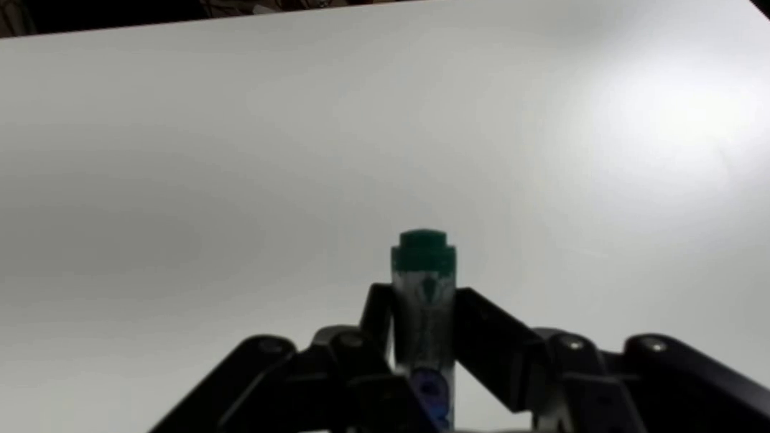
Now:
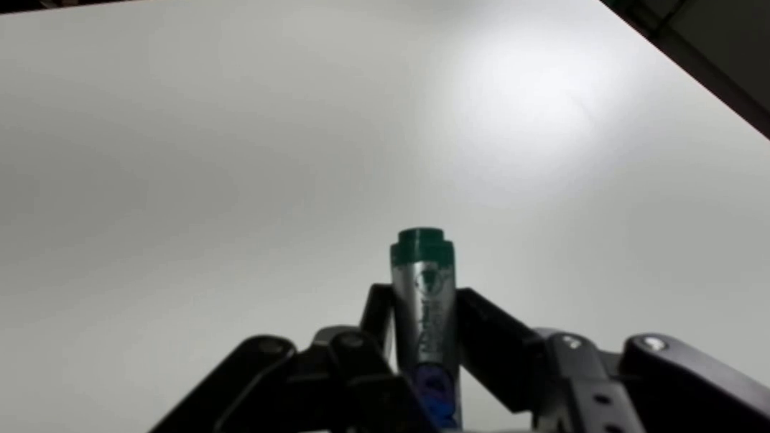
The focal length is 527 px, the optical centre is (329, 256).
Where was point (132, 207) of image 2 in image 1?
[234, 217]
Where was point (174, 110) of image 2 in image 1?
[286, 126]
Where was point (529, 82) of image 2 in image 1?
[663, 122]
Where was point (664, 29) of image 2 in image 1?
out of view
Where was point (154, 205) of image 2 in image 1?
[254, 216]
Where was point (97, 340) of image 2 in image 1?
[186, 334]
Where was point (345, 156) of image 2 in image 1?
[441, 187]
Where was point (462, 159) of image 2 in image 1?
[565, 202]
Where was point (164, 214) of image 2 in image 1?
[261, 226]
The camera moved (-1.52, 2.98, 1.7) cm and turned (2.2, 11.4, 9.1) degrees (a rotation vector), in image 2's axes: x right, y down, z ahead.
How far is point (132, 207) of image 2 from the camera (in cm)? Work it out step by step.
In image 1: (234, 217)
Lens distortion: small
Without the rotation = (234, 217) rotated by (-2.2, -11.4, -9.1) degrees = (117, 261)
Parallax in y = 261 - 207 = 54 px
Pixels from centre = 261 - 256 = 5 px
Depth = (focal length × move down - pixels from centre × move ahead) / parallax = (527 × 2.98 - 5 × 1.7) / 54 = (1570.46 - 8.5) / 54 = 1561.96 / 54 = 28.9 cm
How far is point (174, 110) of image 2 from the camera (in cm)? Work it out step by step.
In image 1: (286, 126)
Lens distortion: small
Without the rotation = (286, 126) rotated by (-2.2, -11.4, -9.1) degrees = (159, 160)
Parallax in y = 160 - 110 = 50 px
Pixels from centre = 160 - 256 = -96 px
Depth = (focal length × move down - pixels from centre × move ahead) / parallax = (527 × 2.98 - (-96) × 1.7) / 50 = (1570.46 - (-163.2)) / 50 = 1733.66 / 50 = 34.7 cm
